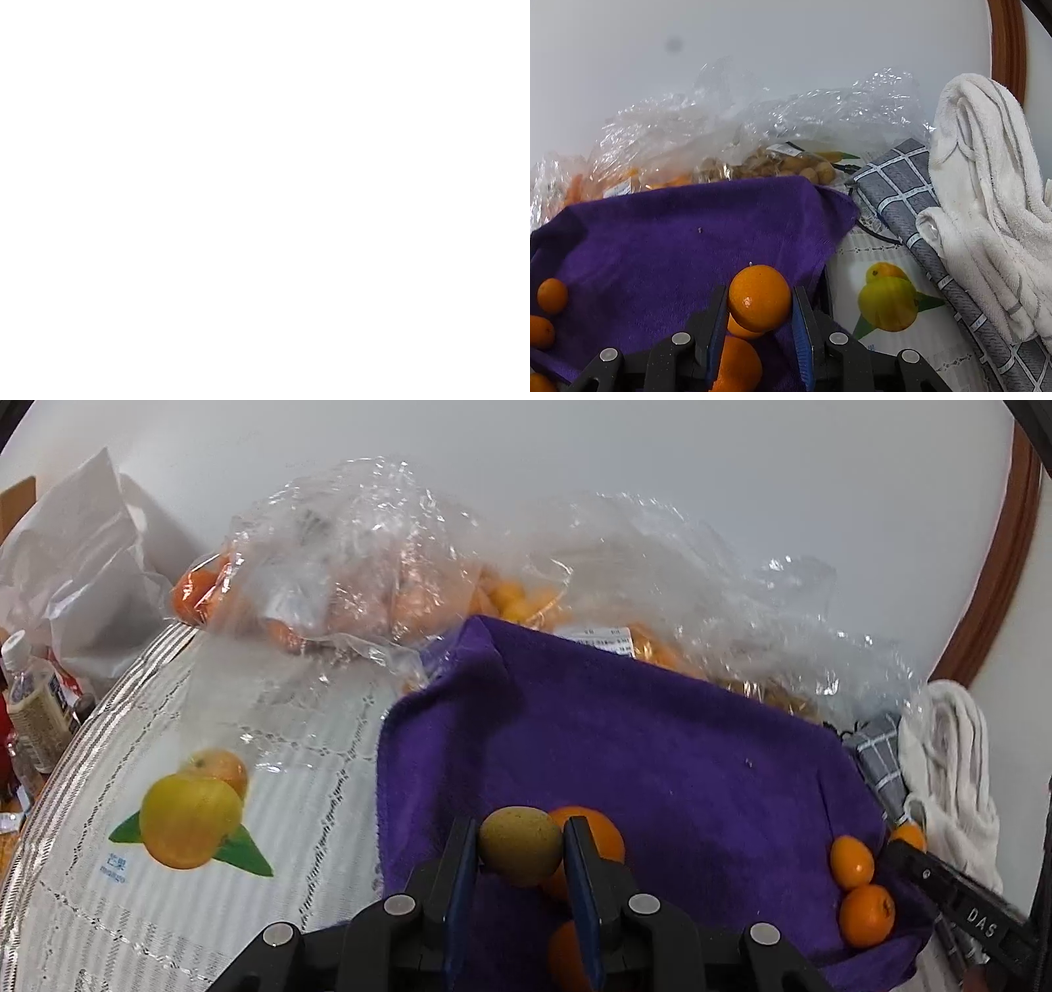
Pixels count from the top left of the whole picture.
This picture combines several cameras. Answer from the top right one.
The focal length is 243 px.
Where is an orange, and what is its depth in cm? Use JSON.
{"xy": [760, 298], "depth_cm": 10.3}
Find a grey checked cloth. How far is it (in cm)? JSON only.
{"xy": [926, 254], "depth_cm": 15.1}
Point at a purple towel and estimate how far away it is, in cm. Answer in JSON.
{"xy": [676, 247], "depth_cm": 22.9}
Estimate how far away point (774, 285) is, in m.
0.11
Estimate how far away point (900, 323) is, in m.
0.15
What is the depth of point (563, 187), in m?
0.28
